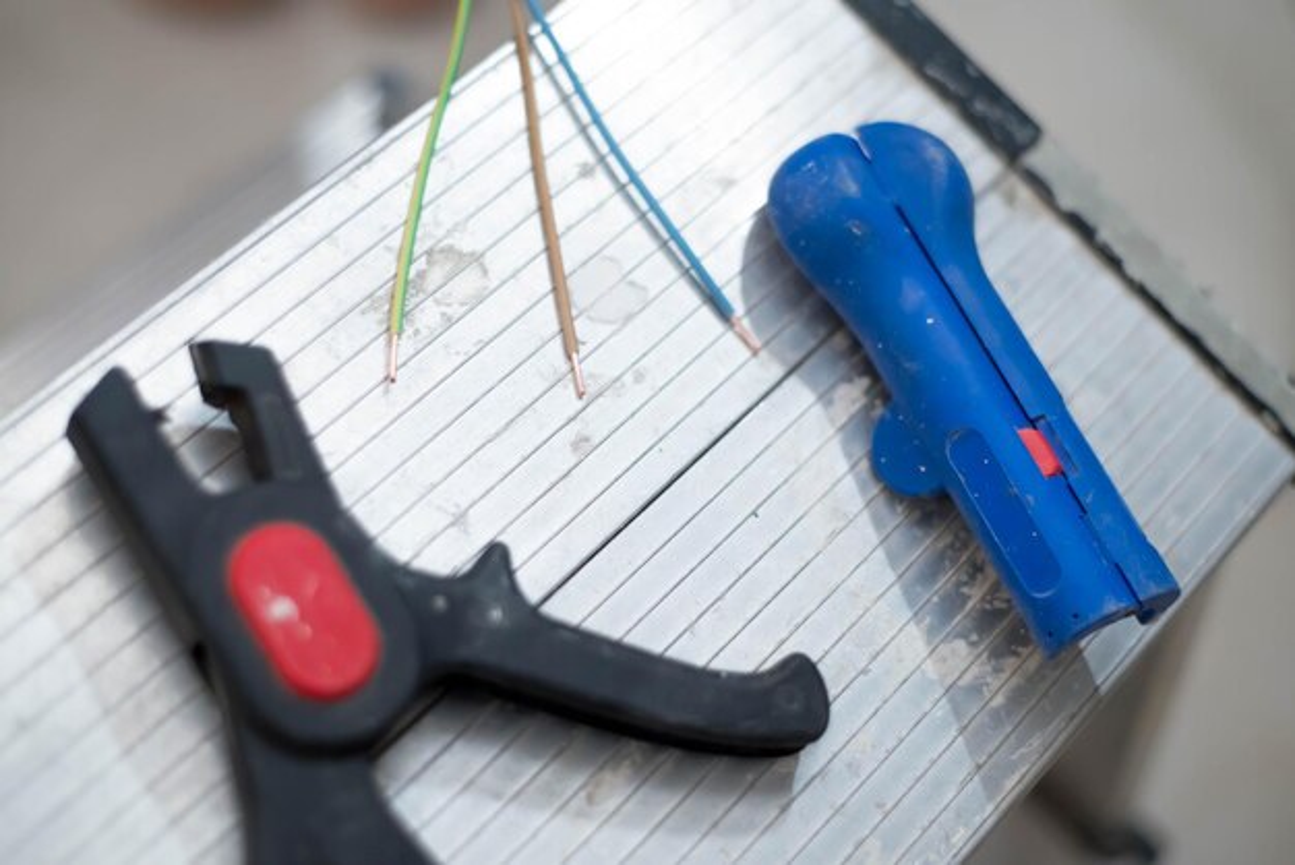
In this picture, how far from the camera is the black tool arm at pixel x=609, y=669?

0.423m

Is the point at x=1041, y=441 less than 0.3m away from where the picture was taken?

nope

